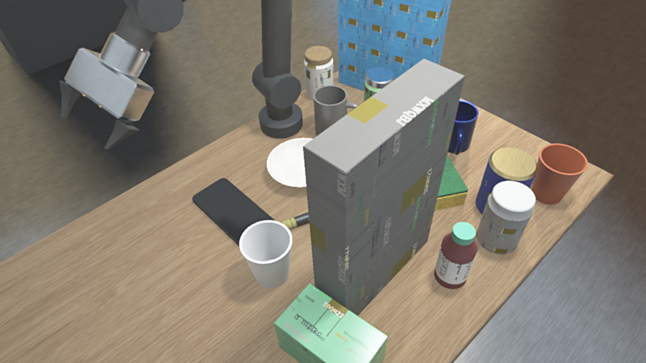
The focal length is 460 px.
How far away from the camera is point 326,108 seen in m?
0.87

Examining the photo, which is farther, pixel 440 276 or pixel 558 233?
pixel 558 233

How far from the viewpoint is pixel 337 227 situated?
494 millimetres

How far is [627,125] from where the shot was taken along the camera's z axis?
2146mm

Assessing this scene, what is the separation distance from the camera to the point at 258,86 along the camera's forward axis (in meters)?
0.88

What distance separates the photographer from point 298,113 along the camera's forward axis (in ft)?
3.08

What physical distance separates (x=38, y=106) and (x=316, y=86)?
6.719ft

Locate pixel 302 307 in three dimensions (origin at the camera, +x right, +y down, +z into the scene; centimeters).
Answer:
(-2.7, 16.6, 60.0)

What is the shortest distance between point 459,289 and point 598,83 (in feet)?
7.19

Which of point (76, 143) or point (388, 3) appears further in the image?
point (76, 143)

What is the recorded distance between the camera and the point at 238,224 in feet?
2.56

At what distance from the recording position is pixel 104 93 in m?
0.69

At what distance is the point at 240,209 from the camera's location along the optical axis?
803 millimetres

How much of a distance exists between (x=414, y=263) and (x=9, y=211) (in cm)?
186.9

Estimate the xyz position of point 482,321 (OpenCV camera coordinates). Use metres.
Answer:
(0.228, 0.200, 0.655)

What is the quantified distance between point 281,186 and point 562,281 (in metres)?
1.23

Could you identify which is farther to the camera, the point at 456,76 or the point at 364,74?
the point at 364,74
